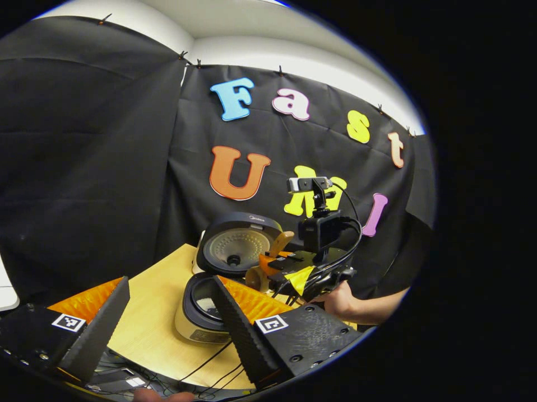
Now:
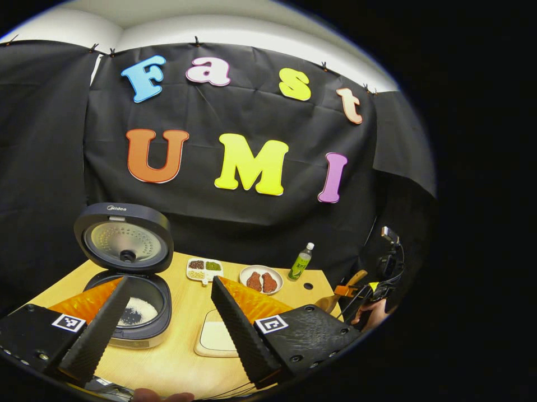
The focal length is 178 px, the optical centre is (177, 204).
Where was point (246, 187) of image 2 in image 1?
[308, 215]
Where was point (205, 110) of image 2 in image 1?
[286, 140]
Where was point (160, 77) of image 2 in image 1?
[248, 100]
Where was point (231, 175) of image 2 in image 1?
[299, 203]
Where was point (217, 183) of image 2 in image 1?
[286, 208]
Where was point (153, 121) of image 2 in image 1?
[238, 141]
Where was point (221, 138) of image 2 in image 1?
[296, 168]
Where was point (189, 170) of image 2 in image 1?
[264, 193]
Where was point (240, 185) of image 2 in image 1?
[304, 213]
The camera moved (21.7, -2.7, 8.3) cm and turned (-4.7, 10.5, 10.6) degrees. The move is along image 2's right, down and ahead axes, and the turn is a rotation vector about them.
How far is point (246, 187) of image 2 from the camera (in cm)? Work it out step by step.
In image 1: (308, 215)
Lens distortion: too large to triangulate
Depth ≈ 78.0 cm
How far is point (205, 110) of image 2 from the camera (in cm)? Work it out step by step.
In image 1: (286, 140)
Lens distortion: too large to triangulate
Depth ≈ 72.1 cm
